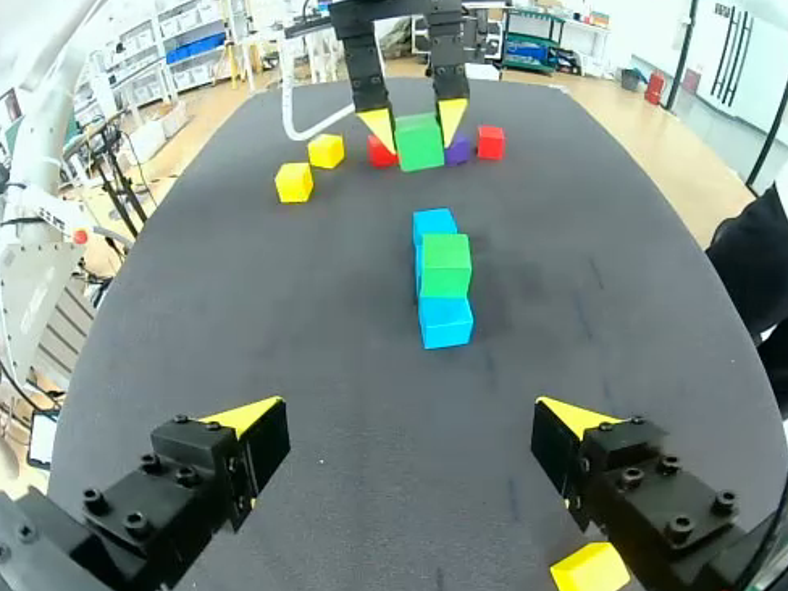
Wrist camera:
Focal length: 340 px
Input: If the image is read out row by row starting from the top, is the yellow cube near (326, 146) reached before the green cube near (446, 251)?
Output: yes
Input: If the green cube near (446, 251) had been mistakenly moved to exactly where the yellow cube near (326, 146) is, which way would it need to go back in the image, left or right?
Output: right
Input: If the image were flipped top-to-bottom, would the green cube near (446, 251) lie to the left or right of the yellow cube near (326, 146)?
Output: right
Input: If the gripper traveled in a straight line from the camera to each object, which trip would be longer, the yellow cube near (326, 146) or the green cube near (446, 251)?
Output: the yellow cube
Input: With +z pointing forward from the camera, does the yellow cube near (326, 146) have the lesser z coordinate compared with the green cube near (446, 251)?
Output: no
